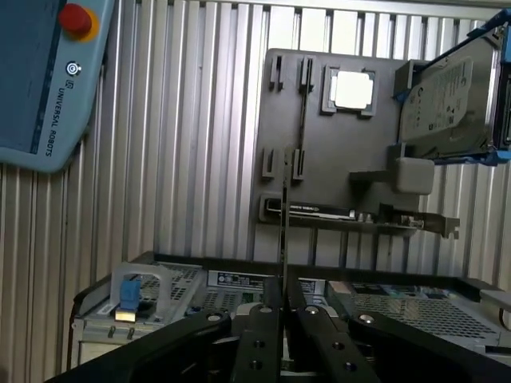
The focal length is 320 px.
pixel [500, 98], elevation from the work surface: 16 centimeters
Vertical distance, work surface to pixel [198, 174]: 0 centimeters
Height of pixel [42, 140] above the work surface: 3 centimeters
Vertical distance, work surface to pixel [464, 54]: 12 centimeters
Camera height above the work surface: 40 centimeters
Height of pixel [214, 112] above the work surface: 0 centimeters
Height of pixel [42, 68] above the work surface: 4 centimeters
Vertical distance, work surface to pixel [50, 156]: 3 centimeters
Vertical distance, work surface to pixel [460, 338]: 15 centimeters
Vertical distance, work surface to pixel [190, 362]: 30 centimeters
